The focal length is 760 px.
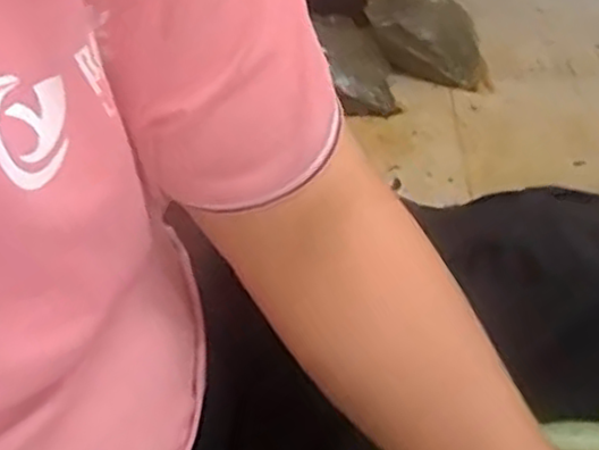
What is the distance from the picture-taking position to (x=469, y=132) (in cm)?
150.9

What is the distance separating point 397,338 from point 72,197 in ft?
0.550

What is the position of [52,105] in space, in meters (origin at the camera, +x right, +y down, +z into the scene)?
(-0.073, -0.037, 0.246)

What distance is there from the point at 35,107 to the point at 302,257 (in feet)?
0.526

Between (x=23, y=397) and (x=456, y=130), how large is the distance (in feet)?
4.321

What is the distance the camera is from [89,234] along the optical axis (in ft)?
0.904

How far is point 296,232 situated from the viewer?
0.372 metres

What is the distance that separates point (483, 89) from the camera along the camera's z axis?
158.3cm

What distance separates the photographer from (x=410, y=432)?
0.356 metres

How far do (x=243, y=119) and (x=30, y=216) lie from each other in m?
0.101

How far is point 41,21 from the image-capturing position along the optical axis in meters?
0.231

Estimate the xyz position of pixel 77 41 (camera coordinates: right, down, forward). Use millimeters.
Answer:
(-64, -55, 240)

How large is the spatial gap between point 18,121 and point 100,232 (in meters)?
0.054

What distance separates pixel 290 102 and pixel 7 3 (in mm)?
130

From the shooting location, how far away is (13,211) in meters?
0.241

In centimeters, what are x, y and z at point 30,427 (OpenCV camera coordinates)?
(-9.4, 7.2, 30.7)

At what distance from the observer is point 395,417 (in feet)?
1.178

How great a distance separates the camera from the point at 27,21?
0.228 m
